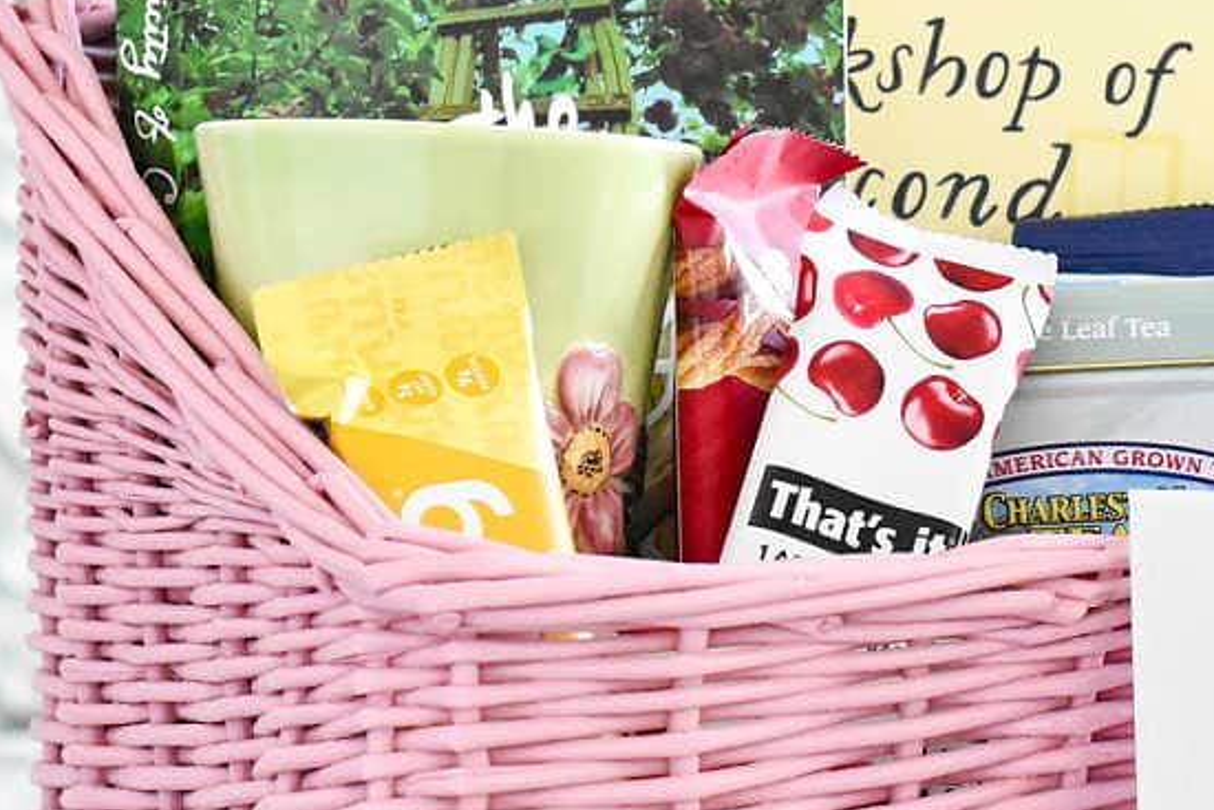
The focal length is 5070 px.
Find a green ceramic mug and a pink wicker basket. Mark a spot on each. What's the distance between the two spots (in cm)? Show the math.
Green ceramic mug: at (455, 197), depth ≈ 97.8 cm
Pink wicker basket: at (548, 760), depth ≈ 92.7 cm
Difference in the image plane ≈ 10.6 cm
Depth difference = 97.8 − 92.7 = 5.1 cm
Distance = √(difference in the image plane² + depth difference²) = √(10.6² + 5.1²) = 11.8 cm
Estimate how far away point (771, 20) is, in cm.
105.1
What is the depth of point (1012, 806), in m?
0.959
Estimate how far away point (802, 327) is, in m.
0.991
